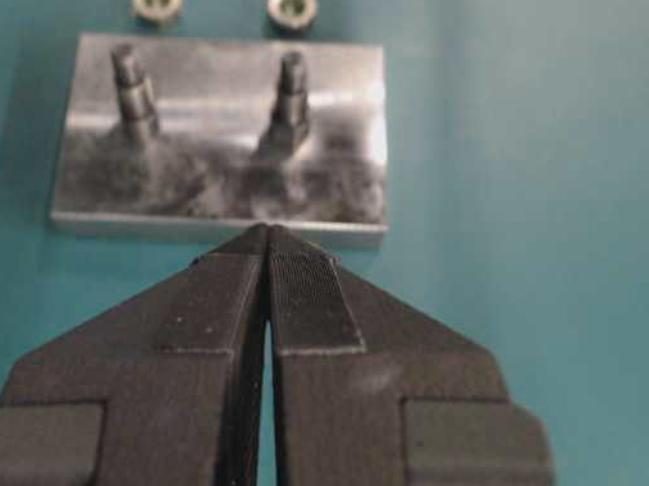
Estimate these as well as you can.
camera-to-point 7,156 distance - 34 cm
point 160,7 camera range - 37 cm
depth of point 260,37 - 37 cm
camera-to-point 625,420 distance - 31 cm
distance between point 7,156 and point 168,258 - 9 cm
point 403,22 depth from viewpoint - 38 cm
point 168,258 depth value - 33 cm
